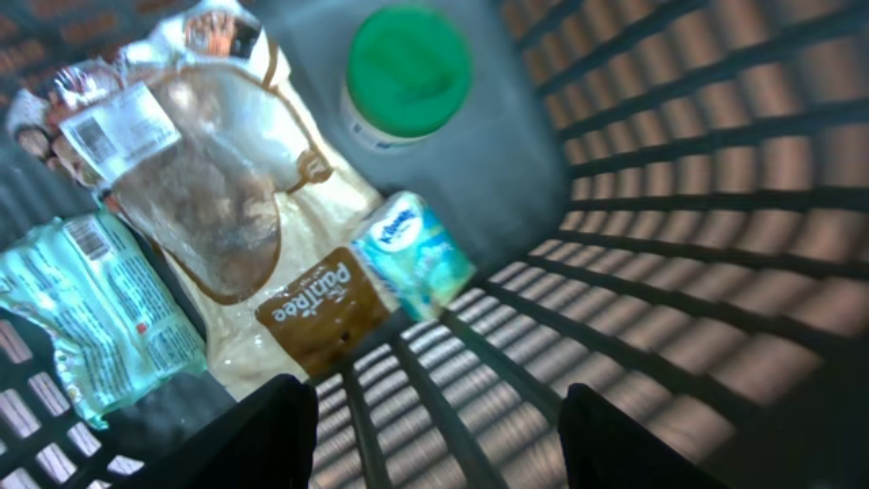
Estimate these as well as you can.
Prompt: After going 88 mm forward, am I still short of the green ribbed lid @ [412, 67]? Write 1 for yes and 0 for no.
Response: 1

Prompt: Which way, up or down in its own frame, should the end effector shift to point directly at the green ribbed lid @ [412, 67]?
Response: Up.

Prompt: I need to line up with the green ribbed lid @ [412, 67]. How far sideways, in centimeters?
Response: Left by 1.2 cm.

